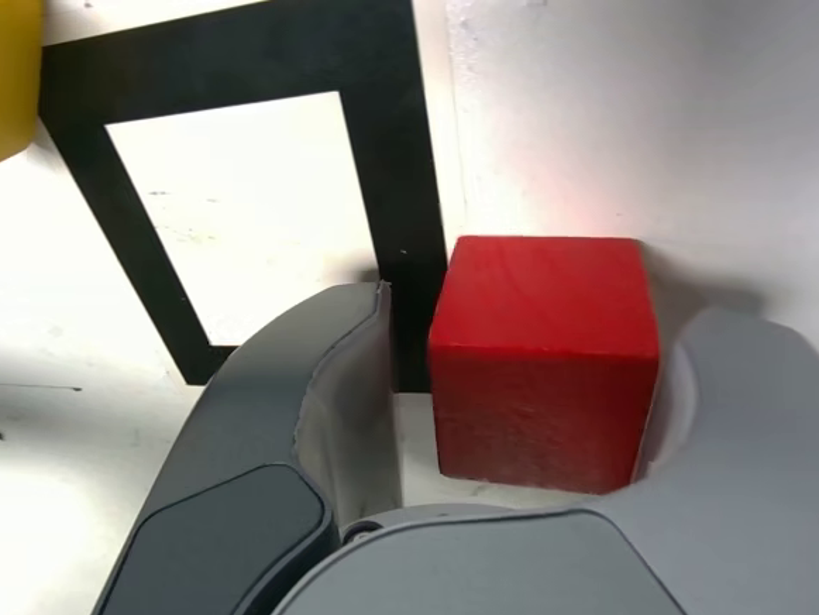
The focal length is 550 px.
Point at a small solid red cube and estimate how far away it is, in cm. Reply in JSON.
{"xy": [546, 360], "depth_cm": 9.5}
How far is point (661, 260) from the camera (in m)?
0.122
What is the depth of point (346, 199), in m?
0.131
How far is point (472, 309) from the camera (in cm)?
10.6
